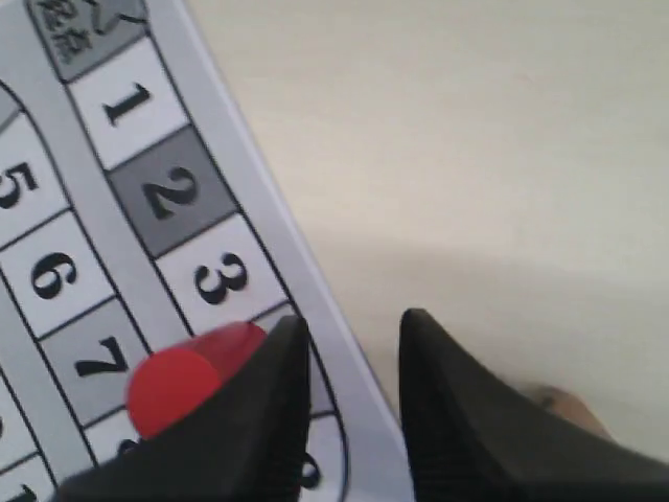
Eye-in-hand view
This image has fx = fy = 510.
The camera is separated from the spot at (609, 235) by 19 centimetres.
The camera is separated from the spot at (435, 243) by 21 centimetres.
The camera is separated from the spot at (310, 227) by 22 centimetres.
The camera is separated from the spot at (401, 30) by 21 centimetres.
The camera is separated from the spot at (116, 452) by 23 centimetres.
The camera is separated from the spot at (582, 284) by 20 centimetres.
